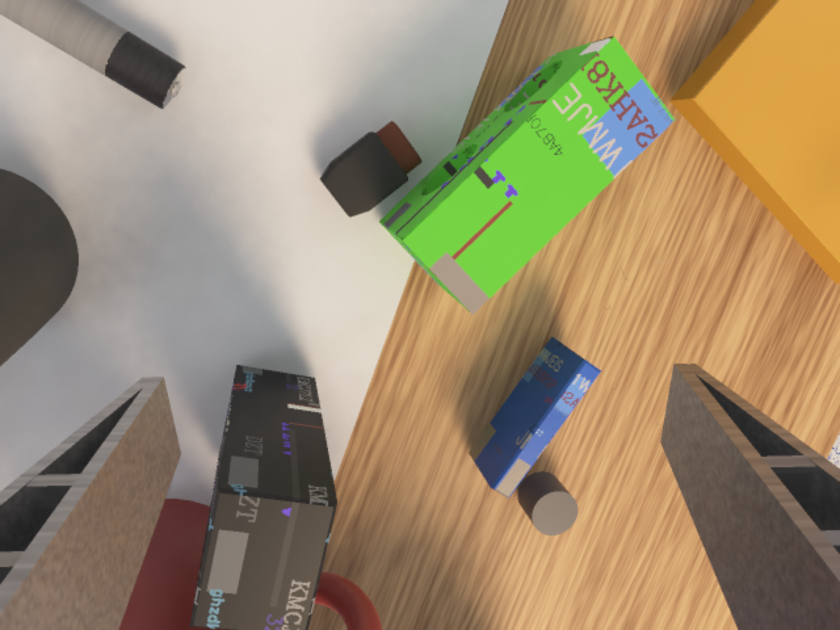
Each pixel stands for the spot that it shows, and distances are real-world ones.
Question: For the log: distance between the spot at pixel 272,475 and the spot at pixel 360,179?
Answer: Roughly 97mm.

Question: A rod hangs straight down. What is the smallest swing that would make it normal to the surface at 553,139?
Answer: Roughly 0°.

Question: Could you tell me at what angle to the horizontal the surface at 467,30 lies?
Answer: Roughly 0°.

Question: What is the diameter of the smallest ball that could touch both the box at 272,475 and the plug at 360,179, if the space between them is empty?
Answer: Roughly 56mm.

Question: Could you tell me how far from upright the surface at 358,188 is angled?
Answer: Roughly 89°.

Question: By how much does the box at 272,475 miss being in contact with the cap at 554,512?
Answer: Roughly 84mm.

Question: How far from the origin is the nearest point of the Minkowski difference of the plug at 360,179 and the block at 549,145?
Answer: Roughly 5mm.

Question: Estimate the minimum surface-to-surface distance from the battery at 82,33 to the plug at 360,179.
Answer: Roughly 48mm.

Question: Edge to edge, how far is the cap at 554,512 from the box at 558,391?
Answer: Roughly 18mm.

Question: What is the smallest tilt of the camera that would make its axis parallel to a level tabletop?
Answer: Roughly 72°.

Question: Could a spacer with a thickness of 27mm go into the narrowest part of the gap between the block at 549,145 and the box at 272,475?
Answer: Yes.

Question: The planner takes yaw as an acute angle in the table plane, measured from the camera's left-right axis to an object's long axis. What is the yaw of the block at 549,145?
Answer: Roughly 43°.

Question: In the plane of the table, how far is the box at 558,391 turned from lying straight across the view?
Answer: Roughly 54°.

